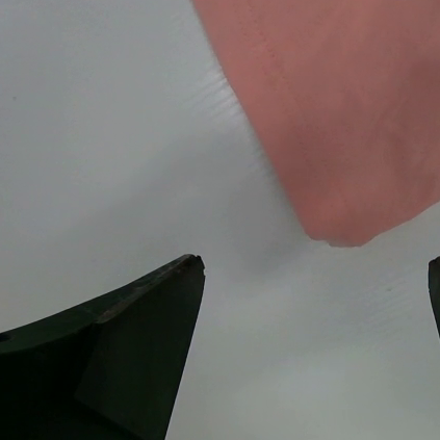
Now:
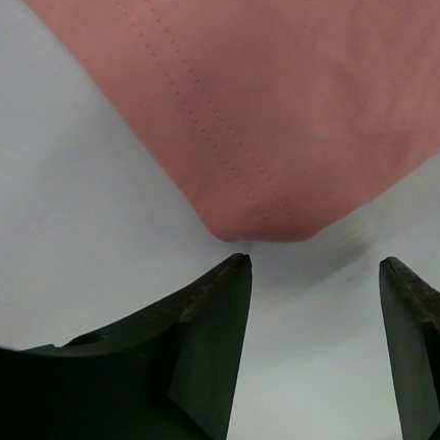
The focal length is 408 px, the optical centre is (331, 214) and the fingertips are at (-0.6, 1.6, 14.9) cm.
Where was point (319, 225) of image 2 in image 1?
[372, 235]
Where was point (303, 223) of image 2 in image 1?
[362, 232]
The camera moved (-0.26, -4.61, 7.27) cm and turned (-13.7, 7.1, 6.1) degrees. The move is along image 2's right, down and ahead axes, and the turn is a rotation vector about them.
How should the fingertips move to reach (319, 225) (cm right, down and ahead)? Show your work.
In image 1: (372, 235)
Lens distortion: small
Without the rotation = (372, 235) rotated by (13.7, -7.1, -6.1) degrees = (318, 135)
Disparity in y = 135 - 225 = -90 px
Pixels from centre = 135 - 214 = -79 px
Depth = (focal length * move down - pixels from centre * move ahead) / disparity = (408 * (-4.61) - (-79) * 7.27) / (-90) = (-1880.88 - (-574.33)) / (-90) = -1306.55 / (-90) = 14.5 cm
Right of the camera = (x - centre x) * depth / focal length = (319 - 331) * 14.5 / 408 = -0.4 cm
Down from the camera = (y - centre y) * depth / focal length = (225 - 214) * 14.5 / 408 = 0.4 cm
From the fingertips = (right, down, depth) - fingertips = (-0.4, 0.4, 14.5) - (-0.6, 1.6, 14.9) = (0.2, -1.2, -0.4) cm
Between the fingers? maybe
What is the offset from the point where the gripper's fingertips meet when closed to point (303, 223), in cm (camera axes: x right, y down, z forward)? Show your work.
In image 1: (362, 232)
Lens distortion: small
Without the rotation = (362, 232) rotated by (13.7, -7.1, -6.1) degrees = (308, 133)
Disparity in y = 133 - 223 = -90 px
Pixels from centre = 133 - 214 = -81 px
Depth = (focal length * move down - pixels from centre * move ahead) / disparity = (408 * (-4.61) - (-81) * 7.27) / (-90) = (-1880.88 - (-588.87)) / (-90) = -1292.01 / (-90) = 14.4 cm
Right of the camera = (x - centre x) * depth / focal length = (303 - 331) * 14.4 / 408 = -1.0 cm
Down from the camera = (y - centre y) * depth / focal length = (223 - 214) * 14.4 / 408 = 0.3 cm
From the fingertips = (right, down, depth) - fingertips = (-1.0, 0.3, 14.4) - (-0.6, 1.6, 14.9) = (-0.4, -1.3, -0.5) cm
Between the fingers? maybe
